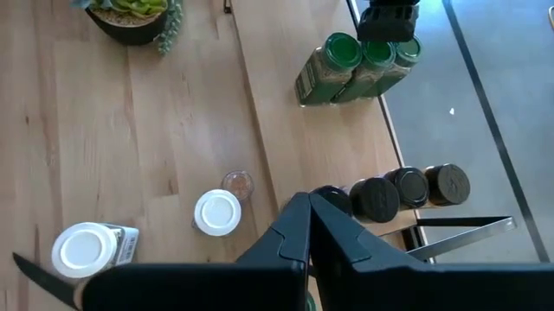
How far does the camera sit from the surface at x=198, y=78? Round it. 41 centimeters
How far does the camera sit from the surface at x=505, y=140? Round it. 173 centimeters
How far does the camera sit from the surface at x=131, y=210? Round it. 34 centimeters
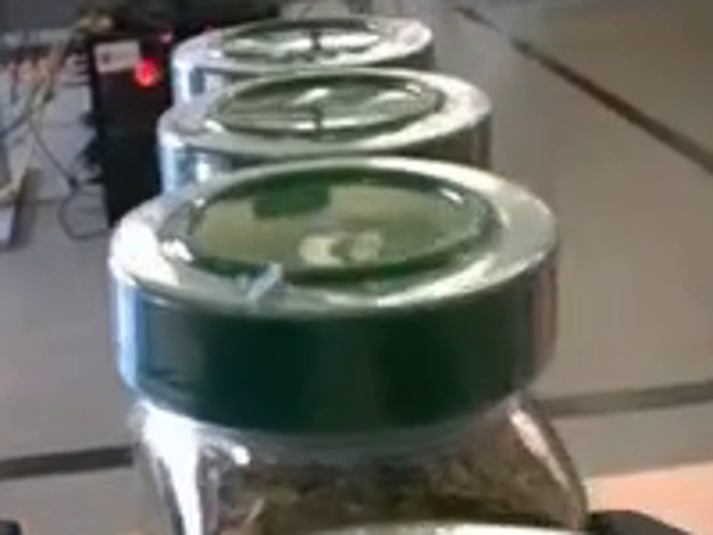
How far does the camera sit from the surface at x=497, y=201? Round it. 12 centimeters
How far does the camera sit from the surface at x=240, y=358? Round it. 10 centimeters
How far does the camera sit from the surface at x=597, y=172? Round it. 303 centimeters
